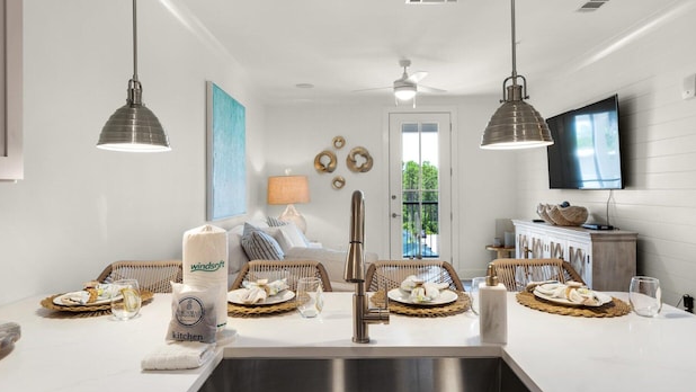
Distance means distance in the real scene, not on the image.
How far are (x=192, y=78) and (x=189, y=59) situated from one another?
0.14 metres

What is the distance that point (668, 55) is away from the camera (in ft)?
10.7

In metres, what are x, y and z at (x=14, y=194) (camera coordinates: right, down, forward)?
(-1.20, -0.01, 1.64)

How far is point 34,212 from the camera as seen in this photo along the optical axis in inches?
69.0

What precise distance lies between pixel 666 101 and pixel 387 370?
326 cm

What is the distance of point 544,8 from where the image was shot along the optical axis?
10.3 feet

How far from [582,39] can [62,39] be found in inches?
149

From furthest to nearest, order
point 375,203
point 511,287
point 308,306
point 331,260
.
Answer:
point 375,203
point 331,260
point 511,287
point 308,306

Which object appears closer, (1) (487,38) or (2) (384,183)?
(1) (487,38)

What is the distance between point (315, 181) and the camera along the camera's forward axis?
6.22 meters

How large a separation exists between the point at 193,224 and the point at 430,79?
3.11m

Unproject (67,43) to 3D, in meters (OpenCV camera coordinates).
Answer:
(-1.19, -0.65, 1.94)

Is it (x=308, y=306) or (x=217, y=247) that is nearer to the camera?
(x=217, y=247)

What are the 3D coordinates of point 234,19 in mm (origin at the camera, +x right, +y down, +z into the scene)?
(-826, -1287, 3322)

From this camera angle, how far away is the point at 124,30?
241 cm

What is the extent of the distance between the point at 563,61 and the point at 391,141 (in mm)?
2385

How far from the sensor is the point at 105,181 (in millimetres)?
2234

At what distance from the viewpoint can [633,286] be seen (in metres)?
1.37

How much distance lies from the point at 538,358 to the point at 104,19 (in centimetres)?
236

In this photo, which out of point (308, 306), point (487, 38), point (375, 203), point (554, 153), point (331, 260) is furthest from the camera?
point (375, 203)

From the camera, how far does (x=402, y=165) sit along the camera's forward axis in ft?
20.3

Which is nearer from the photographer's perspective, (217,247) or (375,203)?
(217,247)

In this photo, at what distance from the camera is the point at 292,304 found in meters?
1.48
